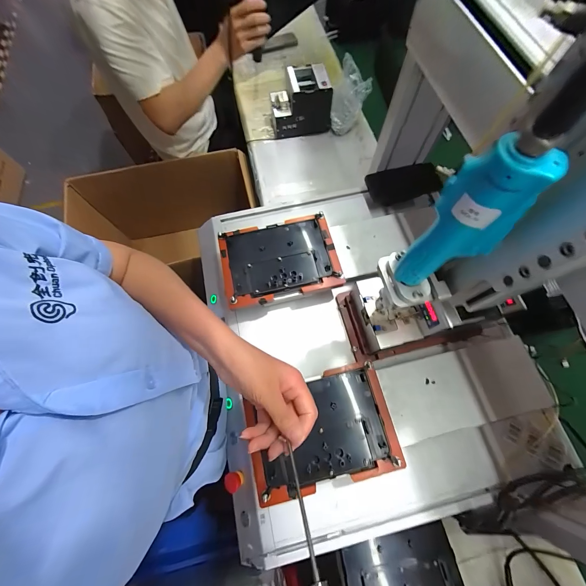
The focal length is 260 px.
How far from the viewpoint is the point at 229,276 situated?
0.529 meters

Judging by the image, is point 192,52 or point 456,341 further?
point 192,52

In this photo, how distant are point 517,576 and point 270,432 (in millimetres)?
645

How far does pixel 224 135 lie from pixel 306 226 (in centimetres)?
101.2

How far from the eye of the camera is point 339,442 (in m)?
0.401

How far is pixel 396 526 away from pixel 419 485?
0.070 m

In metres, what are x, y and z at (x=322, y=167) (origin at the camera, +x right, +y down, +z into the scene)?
(0.100, -0.429, 0.909)

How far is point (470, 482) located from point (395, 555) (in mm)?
184

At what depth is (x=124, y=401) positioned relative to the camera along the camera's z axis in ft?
0.708

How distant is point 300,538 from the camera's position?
1.336ft

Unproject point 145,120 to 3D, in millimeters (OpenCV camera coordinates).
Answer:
(-520, -609, 934)

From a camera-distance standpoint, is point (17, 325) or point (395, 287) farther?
point (395, 287)

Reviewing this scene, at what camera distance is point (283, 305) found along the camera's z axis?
21.08 inches

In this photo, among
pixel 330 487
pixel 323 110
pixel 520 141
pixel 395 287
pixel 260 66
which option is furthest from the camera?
pixel 260 66

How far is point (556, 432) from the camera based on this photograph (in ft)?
1.449

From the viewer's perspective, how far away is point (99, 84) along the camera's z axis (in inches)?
42.85

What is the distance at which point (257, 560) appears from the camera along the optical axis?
1.318 ft

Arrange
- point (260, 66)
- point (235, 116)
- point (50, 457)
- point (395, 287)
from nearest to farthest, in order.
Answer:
point (50, 457), point (395, 287), point (260, 66), point (235, 116)

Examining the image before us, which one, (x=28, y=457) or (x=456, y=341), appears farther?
(x=456, y=341)

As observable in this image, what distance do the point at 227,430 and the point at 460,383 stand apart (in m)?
0.415

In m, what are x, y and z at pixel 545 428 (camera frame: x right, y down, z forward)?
(0.426, 0.229, 0.447)

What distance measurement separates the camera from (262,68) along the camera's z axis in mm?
1059

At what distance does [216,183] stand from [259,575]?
1191 millimetres
